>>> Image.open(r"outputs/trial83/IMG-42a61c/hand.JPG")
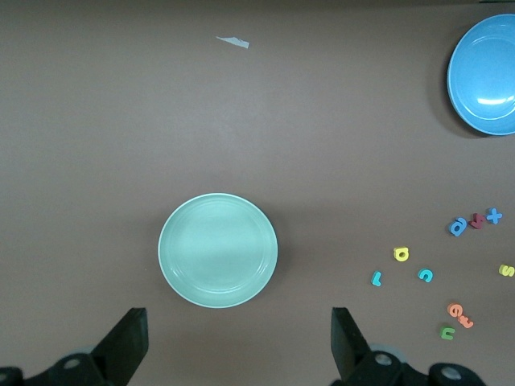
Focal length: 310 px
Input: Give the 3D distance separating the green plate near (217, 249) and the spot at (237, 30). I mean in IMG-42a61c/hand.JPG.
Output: Roughly 36.8 centimeters
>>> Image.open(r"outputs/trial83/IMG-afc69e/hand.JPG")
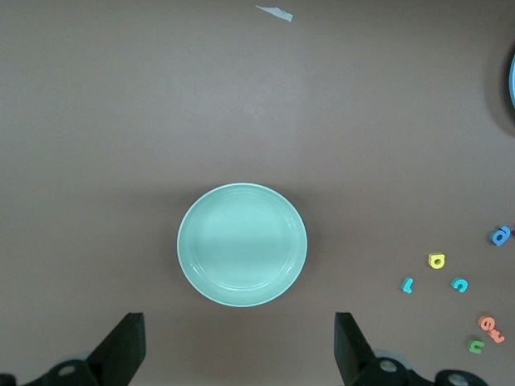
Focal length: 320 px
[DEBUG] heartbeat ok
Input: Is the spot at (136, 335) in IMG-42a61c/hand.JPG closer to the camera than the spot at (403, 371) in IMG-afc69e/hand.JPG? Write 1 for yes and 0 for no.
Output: 0
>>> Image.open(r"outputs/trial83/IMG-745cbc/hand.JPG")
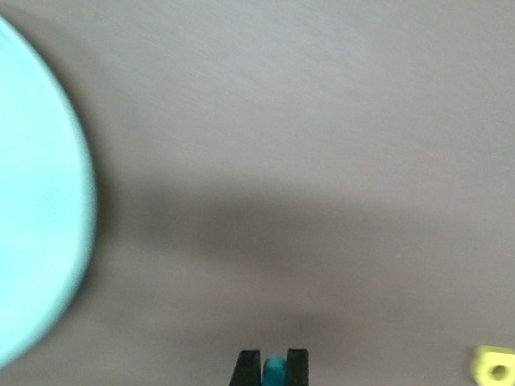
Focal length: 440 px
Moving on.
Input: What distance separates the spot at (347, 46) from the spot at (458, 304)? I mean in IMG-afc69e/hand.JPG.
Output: Roughly 47.8 centimeters
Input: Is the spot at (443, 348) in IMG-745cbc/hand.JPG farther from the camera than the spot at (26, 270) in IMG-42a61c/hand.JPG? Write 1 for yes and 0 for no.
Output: 0
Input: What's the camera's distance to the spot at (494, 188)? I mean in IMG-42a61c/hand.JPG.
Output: Roughly 57.1 centimeters
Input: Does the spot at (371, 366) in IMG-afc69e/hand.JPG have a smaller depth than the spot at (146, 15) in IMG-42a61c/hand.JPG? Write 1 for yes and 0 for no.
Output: 1
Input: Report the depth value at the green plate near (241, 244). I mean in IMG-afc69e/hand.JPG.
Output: Roughly 51.2 centimeters
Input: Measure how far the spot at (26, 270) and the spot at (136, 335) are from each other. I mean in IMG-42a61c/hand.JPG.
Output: Roughly 52.0 centimeters
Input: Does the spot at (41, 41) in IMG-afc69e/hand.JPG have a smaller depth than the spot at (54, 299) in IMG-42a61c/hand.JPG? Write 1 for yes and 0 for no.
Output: 1
